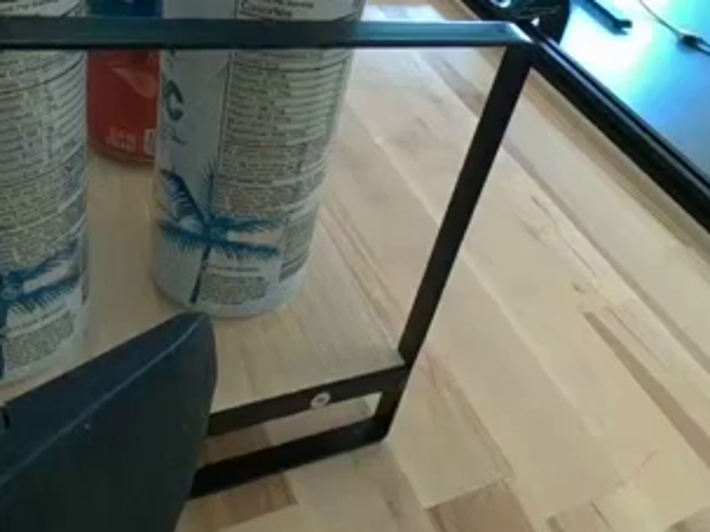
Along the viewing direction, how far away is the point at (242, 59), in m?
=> ~0.207 m
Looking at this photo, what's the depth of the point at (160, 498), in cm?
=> ~9.3 cm
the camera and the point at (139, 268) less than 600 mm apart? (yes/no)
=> yes
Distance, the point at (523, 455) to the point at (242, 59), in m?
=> ~0.207 m
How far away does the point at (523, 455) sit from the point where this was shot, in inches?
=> ~12.7 in
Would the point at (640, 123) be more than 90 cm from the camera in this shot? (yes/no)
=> no
